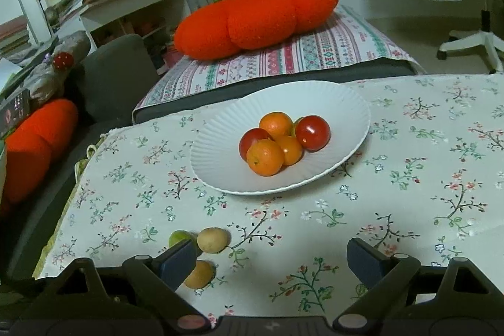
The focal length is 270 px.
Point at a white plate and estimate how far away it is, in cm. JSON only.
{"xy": [332, 105], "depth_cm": 32.4}
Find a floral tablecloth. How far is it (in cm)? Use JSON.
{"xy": [457, 157], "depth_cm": 24.8}
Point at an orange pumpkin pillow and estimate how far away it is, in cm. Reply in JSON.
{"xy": [255, 17], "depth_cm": 40.1}
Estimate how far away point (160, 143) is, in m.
0.429
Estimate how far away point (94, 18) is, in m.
0.844
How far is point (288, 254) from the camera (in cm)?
22.4
